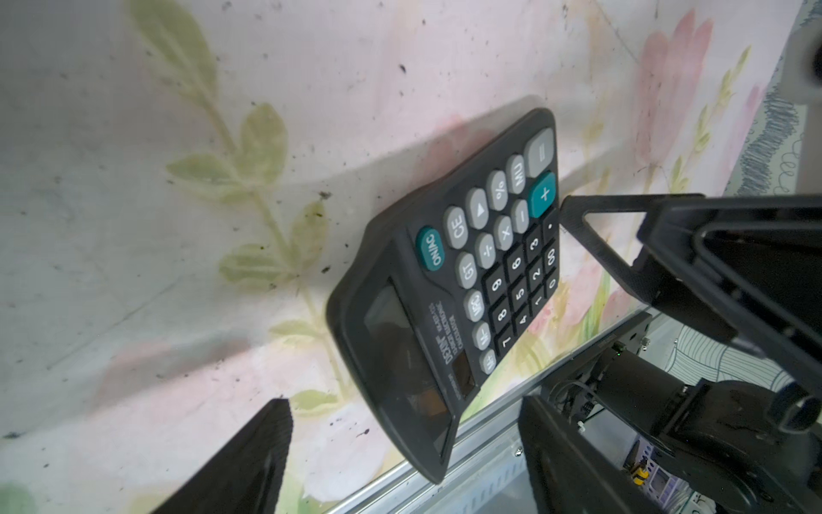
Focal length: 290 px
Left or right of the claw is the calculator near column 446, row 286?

Right

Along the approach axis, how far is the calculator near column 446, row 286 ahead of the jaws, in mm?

40 mm

